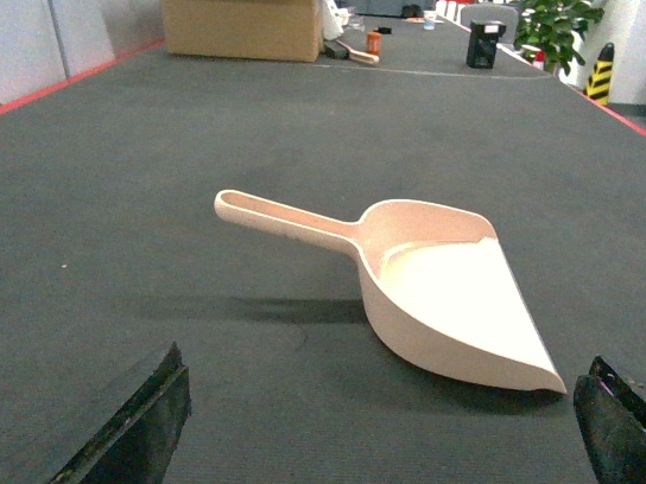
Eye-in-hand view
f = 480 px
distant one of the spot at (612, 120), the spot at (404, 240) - The spot at (612, 120)
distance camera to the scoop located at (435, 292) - 449 mm
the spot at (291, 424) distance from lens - 331 mm
